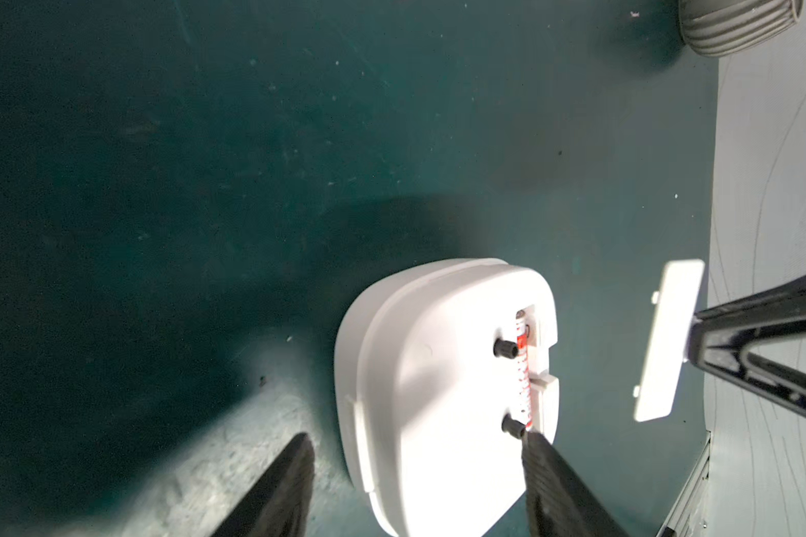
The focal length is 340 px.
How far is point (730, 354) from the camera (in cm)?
12.1
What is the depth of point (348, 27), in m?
0.117
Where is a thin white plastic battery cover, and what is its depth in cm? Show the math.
Location: (668, 339)
Endpoints: (651, 419), (683, 260)
Apparent size = √((683 - 651)² + (419 - 260)²) = 162 px
Real size ≈ 6.2 cm
Distance = focal length · real size / apparent size = 340 · 6.2 / 162 = 13.0 cm
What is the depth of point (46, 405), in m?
0.077
